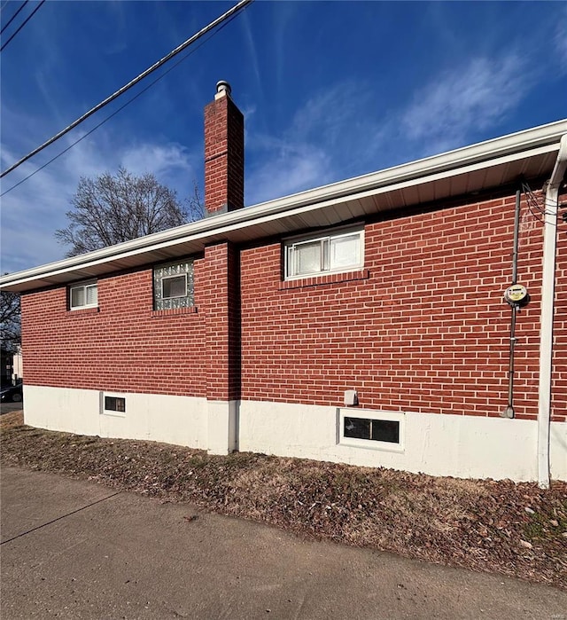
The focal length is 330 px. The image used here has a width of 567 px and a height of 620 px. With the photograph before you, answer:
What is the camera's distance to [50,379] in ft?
25.9

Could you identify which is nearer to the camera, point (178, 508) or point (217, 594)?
point (217, 594)

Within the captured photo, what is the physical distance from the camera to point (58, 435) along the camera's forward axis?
7234mm

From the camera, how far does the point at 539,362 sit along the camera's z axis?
3475 mm

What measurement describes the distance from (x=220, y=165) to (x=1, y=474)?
6.06 meters

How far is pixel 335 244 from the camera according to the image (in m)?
4.72

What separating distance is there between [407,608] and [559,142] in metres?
4.11

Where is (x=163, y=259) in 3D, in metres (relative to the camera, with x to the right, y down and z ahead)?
(-2.29, -0.96, 6.22)

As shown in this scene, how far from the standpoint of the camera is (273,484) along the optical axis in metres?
3.98

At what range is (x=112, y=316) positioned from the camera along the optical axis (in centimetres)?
689

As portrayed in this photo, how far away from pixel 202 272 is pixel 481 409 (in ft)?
14.9

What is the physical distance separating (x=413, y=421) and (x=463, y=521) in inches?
45.5

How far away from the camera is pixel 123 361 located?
21.8 ft

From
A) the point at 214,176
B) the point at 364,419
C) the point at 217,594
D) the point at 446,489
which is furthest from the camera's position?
the point at 214,176

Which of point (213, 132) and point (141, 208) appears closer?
point (213, 132)

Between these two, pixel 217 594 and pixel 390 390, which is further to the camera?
pixel 390 390

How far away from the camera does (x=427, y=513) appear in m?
3.21

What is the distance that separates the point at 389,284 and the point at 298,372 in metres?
1.81

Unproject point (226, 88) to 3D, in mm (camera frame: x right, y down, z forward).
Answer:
(-998, -3868, 5684)

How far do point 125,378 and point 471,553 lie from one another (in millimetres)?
6170

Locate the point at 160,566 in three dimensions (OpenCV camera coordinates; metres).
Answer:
(-1.01, 2.11, 2.69)

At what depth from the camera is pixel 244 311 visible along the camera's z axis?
208 inches

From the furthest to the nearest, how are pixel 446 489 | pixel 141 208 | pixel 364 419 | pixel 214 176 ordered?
1. pixel 141 208
2. pixel 214 176
3. pixel 364 419
4. pixel 446 489
